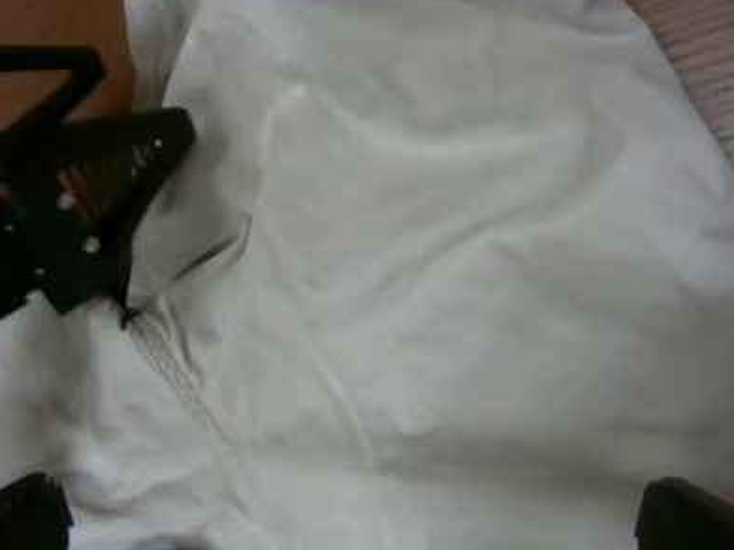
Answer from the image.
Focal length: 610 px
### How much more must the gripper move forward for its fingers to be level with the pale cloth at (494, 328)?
Close to 13.3cm.

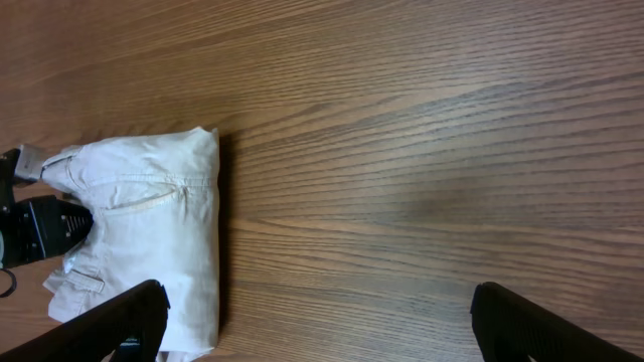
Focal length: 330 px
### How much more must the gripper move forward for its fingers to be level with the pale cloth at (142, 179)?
Close to 23.7cm.

